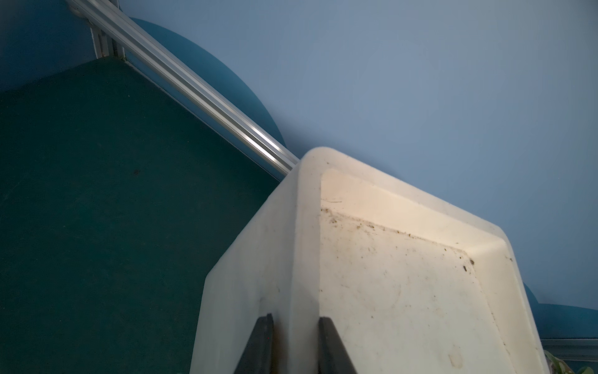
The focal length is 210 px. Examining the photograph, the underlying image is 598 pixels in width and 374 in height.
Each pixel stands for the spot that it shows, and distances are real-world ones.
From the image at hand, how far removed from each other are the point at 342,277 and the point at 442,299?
105 millimetres

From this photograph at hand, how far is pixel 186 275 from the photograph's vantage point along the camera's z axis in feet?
0.974

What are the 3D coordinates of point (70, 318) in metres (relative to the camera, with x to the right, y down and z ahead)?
(-0.247, 0.121, 0.228)

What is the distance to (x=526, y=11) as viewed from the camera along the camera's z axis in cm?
20.9

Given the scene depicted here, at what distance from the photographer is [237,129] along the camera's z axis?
374mm

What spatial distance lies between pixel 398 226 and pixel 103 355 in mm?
333

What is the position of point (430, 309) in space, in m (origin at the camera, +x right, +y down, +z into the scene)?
(0.110, 0.083, 0.169)

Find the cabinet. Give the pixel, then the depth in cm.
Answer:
[304,259], 9.3 cm

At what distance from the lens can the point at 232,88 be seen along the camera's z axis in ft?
1.241

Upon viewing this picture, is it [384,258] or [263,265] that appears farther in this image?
[384,258]

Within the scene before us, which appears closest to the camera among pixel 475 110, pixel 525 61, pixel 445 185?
pixel 525 61

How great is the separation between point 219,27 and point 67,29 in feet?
0.803

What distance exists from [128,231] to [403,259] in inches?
13.32

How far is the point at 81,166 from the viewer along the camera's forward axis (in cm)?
29.0

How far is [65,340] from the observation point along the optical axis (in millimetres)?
220

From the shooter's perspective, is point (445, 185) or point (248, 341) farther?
point (445, 185)

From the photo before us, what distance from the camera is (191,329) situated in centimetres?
27.4

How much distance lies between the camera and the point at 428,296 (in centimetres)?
17.3
